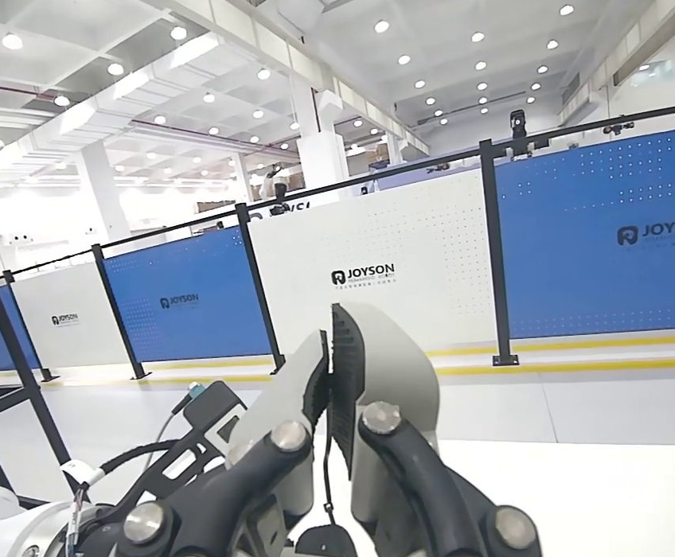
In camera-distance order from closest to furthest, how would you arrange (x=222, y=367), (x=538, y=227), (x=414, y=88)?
(x=538, y=227)
(x=222, y=367)
(x=414, y=88)

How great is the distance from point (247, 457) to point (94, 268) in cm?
375.6

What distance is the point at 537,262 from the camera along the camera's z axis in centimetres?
199.5

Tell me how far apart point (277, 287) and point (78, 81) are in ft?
13.091

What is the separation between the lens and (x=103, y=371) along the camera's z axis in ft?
11.561

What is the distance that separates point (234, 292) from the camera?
2.826 meters

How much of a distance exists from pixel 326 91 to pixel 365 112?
1044 millimetres

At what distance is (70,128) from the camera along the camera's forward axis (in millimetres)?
4757

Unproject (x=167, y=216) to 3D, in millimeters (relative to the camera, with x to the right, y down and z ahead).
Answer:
(-2756, -909, 6186)

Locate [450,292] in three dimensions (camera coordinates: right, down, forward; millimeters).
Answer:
(627, 108, 2222)

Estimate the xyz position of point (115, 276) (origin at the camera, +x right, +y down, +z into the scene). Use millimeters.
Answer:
(-1850, 14, 3163)

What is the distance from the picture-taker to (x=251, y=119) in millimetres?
6124

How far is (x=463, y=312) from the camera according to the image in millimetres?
2219

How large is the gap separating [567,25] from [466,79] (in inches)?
64.73

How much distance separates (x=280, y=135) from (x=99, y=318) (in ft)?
14.093

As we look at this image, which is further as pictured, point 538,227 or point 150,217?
point 150,217

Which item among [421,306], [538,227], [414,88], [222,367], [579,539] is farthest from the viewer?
[414,88]

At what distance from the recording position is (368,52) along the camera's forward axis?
5.334m

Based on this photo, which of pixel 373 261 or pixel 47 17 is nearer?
pixel 373 261

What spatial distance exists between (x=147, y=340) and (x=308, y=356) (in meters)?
3.523

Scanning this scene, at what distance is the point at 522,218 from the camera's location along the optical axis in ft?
6.485

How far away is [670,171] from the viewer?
1722mm
